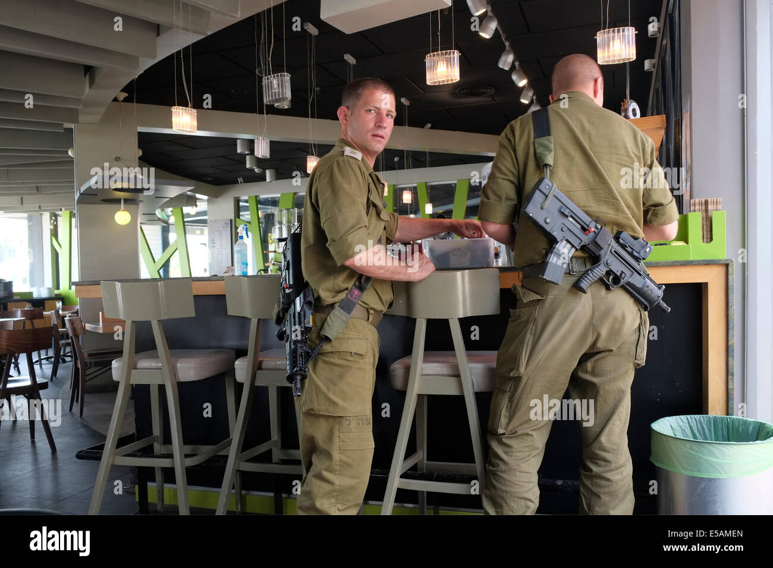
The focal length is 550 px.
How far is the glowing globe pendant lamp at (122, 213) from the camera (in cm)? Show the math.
Opposite edges: (122, 198), (122, 225)
Real span ≈ 32.9 cm
Apparent span = 225 − 198 = 27 px
Distance from the camera = focal length × real span ÷ apparent span = 550 × 32.9 ÷ 27 = 670.2 cm
